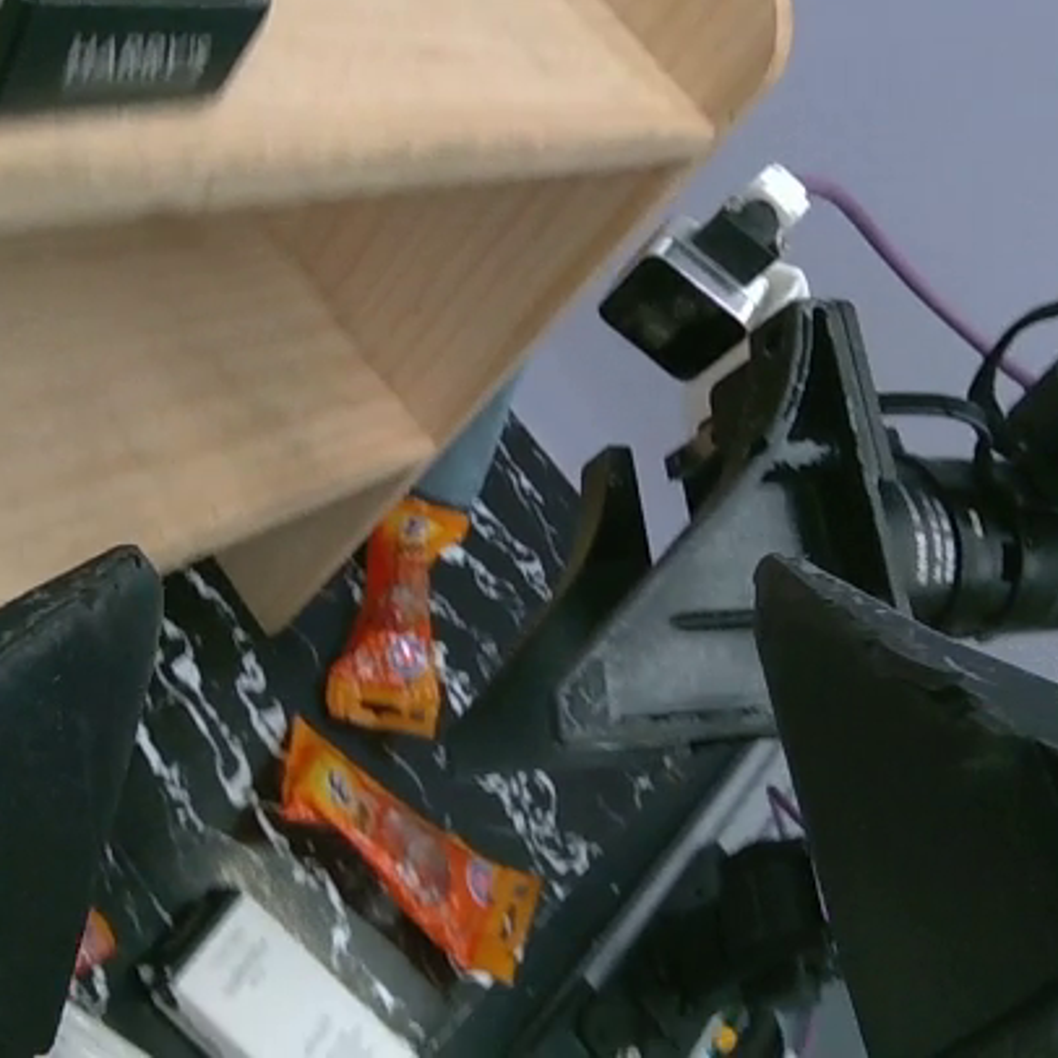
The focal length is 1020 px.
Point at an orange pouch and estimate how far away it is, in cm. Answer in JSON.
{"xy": [467, 902], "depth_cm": 59.7}
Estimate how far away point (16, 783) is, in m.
0.10
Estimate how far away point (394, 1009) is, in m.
0.56
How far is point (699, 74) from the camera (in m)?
0.39
